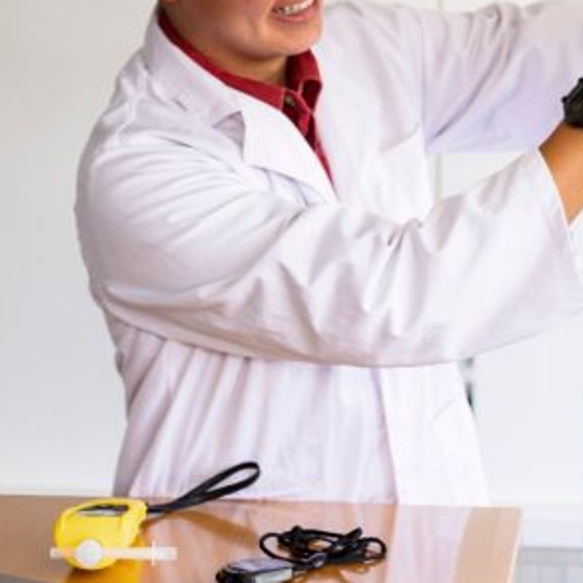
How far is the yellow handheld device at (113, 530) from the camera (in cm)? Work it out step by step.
Opposite edges: (66, 565), (174, 548)
Actual size: about 10.3 cm
Size in the image = sqrt((174 - 66)^2 + (565 - 548)^2) = 109 px
Focal length: about 1770 px
Distance from the camera = focal length * actual size / size in the image = 1770 * 10.3 / 109 = 167.3 cm
